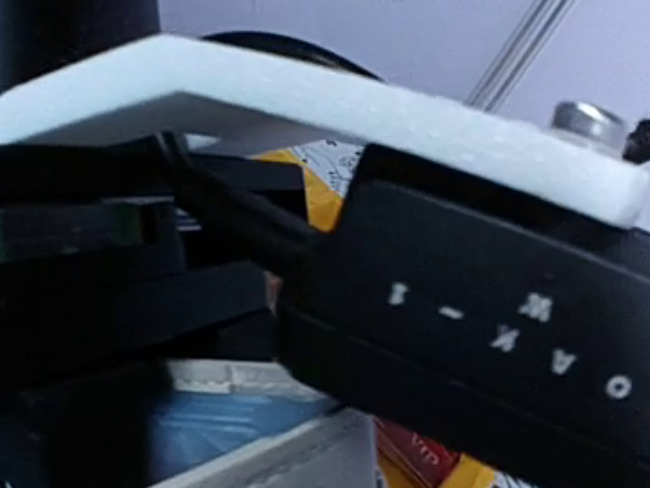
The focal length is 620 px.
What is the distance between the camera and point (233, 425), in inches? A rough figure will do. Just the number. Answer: 3
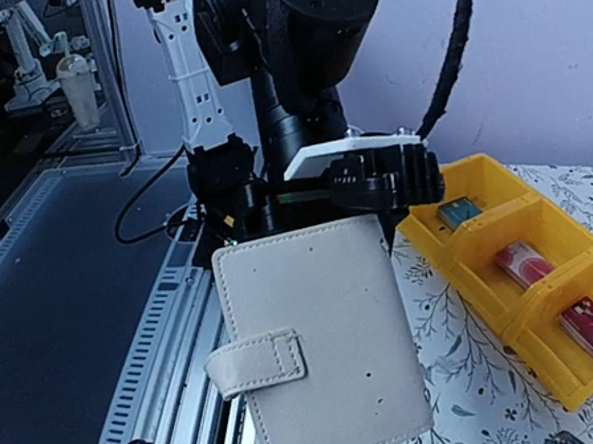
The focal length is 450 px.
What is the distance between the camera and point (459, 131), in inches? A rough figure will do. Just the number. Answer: 31
